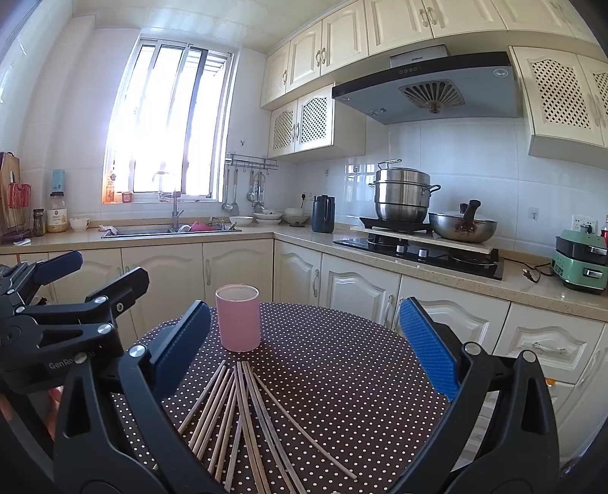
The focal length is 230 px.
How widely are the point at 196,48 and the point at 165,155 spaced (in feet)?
3.294

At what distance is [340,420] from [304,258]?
938 millimetres

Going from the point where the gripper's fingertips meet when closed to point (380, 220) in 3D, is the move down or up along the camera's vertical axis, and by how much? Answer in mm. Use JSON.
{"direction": "up", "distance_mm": 99}

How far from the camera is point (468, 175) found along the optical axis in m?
0.995

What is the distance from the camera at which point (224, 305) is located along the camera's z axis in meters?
0.374

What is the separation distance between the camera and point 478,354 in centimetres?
6.1

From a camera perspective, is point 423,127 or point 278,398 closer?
point 278,398

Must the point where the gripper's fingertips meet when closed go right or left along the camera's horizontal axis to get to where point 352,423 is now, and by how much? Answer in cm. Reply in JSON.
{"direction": "right", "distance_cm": 6.2}

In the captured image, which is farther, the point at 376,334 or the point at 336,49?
the point at 336,49

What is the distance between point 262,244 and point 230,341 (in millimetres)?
953

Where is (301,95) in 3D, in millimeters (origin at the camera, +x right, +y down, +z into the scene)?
(-24, -1012, 1491)

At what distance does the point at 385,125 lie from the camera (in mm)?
1372

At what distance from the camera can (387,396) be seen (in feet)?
0.925

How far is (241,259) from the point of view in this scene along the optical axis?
4.080 feet

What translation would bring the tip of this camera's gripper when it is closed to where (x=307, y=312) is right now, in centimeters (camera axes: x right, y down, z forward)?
(0.6, 16.2, 44.9)

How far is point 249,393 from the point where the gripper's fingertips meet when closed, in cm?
26.3

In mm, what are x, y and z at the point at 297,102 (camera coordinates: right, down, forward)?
(-59, -990, 1562)

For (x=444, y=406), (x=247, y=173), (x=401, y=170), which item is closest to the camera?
(x=444, y=406)

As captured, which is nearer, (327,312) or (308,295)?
(327,312)

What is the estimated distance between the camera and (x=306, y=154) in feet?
5.400

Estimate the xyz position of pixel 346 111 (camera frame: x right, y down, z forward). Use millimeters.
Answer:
(264, -793, 1346)

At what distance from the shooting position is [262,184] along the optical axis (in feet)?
6.226

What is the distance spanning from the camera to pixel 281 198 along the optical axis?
79.42 inches

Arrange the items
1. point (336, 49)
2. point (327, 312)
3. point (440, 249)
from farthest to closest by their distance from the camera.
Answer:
point (336, 49)
point (440, 249)
point (327, 312)

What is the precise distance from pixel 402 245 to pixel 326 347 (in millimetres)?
612

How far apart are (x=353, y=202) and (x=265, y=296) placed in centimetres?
88.7

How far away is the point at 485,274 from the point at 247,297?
2.411 feet
